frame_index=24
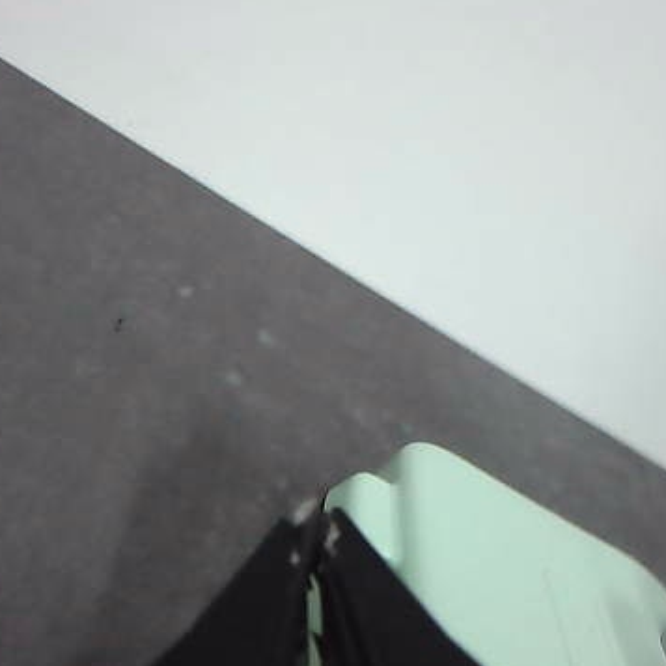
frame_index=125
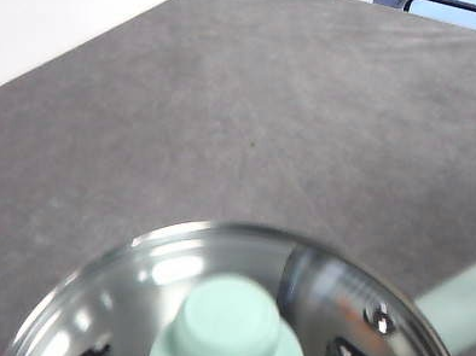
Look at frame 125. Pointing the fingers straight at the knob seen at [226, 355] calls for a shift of 0.2 centimetres to the right and 1.7 centimetres down.
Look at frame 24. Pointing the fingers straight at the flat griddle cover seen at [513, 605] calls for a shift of 7.8 centimetres to the right and 14.2 centimetres down.
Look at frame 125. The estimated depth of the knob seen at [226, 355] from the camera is 15.5 centimetres.
